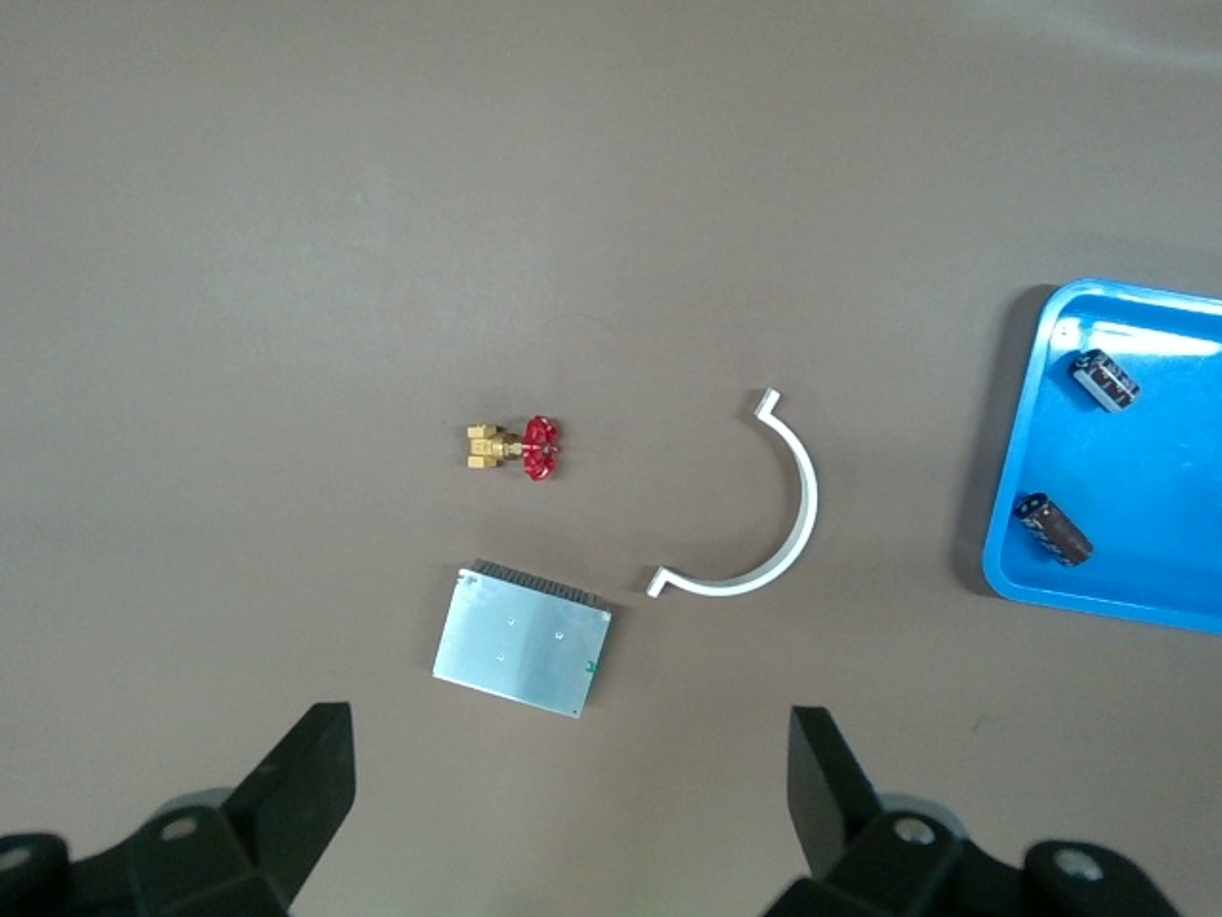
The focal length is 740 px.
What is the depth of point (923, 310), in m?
0.606
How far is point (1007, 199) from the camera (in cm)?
59.1
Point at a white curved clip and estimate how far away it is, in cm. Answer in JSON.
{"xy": [707, 587], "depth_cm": 61.8}
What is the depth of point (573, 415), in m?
0.624
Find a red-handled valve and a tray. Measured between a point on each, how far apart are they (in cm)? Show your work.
Red-handled valve: pixel (541, 440), depth ≈ 58.6 cm
Tray: pixel (1135, 476), depth ≈ 61.9 cm
Offset across the image ≈ 49.8 cm
Depth offset = 61.9 − 58.6 = 3.3 cm
Straight-line distance = √(offset across the image² + depth offset²) = √(49.8² + 3.3²) = 49.9 cm
